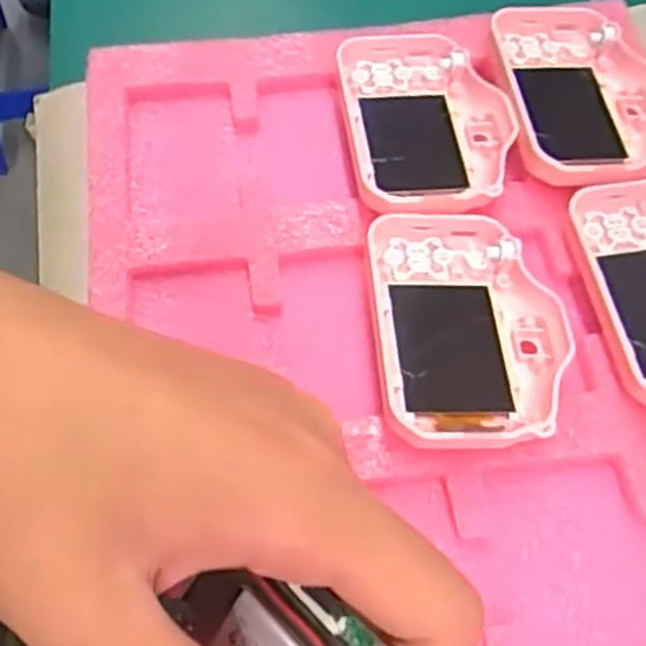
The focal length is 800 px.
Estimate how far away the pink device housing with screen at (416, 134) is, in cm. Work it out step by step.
Opposite edges: (345, 123), (518, 123)
Physical size ≈ 6.6 cm
Size in the image = 518 - 345 = 173 px
Depth = focal length × physical size / size in the image = 800 × 6.6 / 173 = 30.5 cm
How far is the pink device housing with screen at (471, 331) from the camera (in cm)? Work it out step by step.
Opposite edges: (471, 215), (471, 447)
Physical size ≈ 7.6 cm
Size in the image = 447 - 215 = 232 px
Depth = focal length × physical size / size in the image = 800 × 7.6 / 232 = 26.2 cm
